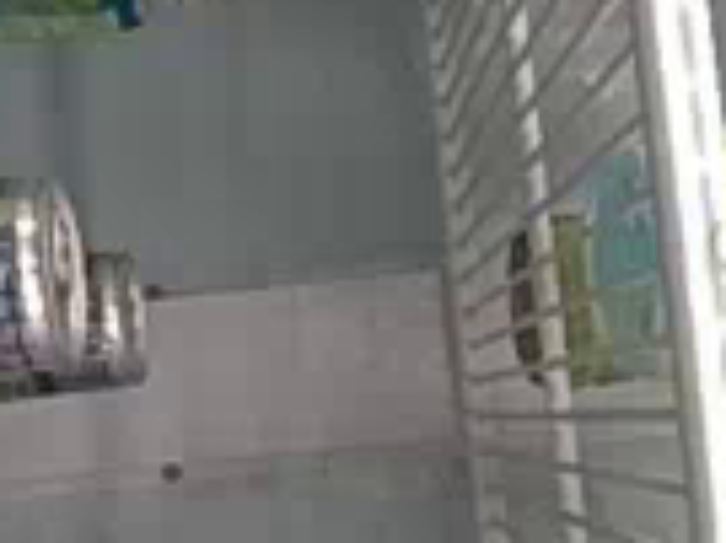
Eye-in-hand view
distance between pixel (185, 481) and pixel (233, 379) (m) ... 0.057
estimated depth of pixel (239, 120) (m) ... 0.600
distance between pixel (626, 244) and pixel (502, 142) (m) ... 0.174
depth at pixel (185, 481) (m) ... 0.574
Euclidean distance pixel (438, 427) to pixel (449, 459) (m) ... 0.017
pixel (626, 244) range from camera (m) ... 0.314
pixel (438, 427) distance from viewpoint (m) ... 0.577
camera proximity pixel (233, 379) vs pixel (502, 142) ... pixel (502, 142)
